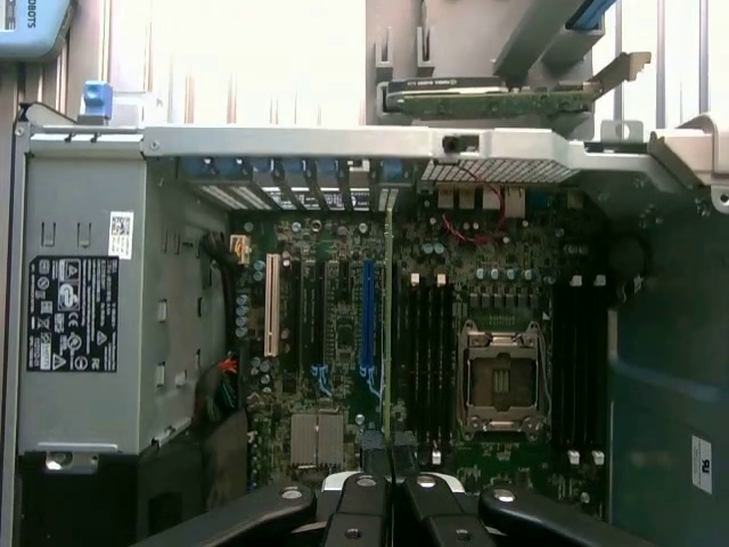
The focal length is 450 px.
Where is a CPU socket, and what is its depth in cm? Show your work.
Position in the image: (497, 376)
Edge pixels: (500, 333), (500, 431)
Size in pixels = 431 - 333 = 98 px
Actual size ≈ 8.4 cm
Distance from the camera = focal length · actual size / size in pixels = 450 · 8.4 / 98 = 38.6 cm
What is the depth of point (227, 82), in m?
0.409
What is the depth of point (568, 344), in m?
0.386
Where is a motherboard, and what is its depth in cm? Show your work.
Position in the image: (480, 312)
Edge pixels: (240, 350), (605, 350)
Size in pixels = 605 - 240 = 365 px
Actual size ≈ 31.4 cm
Distance from the camera = focal length · actual size / size in pixels = 450 · 31.4 / 365 = 38.7 cm
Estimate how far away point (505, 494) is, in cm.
9.2
